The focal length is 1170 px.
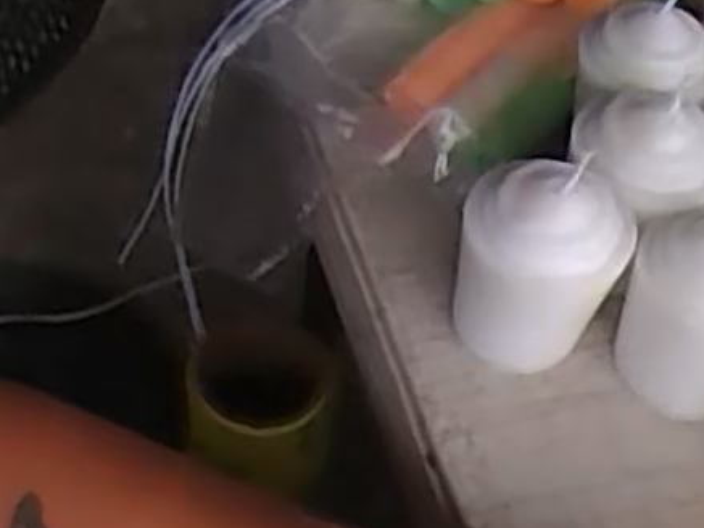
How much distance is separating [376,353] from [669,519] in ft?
0.424

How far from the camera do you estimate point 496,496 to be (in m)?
0.417

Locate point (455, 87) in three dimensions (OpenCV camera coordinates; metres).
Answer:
(0.045, -0.078, 0.523)

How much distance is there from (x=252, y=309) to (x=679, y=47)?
1.206ft

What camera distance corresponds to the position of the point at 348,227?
0.483m

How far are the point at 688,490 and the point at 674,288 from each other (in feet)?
0.246

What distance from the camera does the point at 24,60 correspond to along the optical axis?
2.681ft

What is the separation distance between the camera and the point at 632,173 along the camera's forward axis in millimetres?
431

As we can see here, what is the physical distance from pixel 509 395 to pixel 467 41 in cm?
17.5

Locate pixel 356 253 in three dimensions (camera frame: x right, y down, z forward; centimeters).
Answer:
(0.2, -0.4, 47.9)

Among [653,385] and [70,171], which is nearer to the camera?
[653,385]

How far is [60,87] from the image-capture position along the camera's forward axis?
1.652m

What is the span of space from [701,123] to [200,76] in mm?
264

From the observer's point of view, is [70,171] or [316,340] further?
[70,171]

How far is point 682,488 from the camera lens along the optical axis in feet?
1.380

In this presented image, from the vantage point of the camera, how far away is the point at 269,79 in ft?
1.712

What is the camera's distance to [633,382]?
0.444m

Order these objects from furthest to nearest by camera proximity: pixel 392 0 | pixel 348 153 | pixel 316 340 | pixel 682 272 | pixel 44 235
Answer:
pixel 44 235
pixel 316 340
pixel 392 0
pixel 348 153
pixel 682 272

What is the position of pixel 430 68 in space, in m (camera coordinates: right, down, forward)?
(0.035, -0.087, 0.526)

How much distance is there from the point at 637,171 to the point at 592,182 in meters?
0.028

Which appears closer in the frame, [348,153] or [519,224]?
[519,224]

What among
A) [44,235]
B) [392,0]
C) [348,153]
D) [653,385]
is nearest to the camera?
[653,385]

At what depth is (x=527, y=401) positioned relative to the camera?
1.445ft
